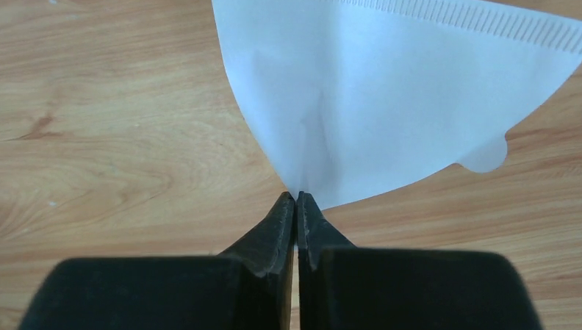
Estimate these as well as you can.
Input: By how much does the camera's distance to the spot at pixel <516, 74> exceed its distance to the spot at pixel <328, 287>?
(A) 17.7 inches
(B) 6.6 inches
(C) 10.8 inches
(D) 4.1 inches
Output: D
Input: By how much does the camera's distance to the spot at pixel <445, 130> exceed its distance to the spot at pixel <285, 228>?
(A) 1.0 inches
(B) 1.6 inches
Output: B
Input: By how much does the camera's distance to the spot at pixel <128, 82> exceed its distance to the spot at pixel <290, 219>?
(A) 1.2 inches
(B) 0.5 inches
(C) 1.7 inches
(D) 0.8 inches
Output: C
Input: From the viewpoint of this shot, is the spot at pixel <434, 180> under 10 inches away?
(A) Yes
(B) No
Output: A
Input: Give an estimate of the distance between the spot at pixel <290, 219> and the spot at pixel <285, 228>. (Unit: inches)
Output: 0.4 inches
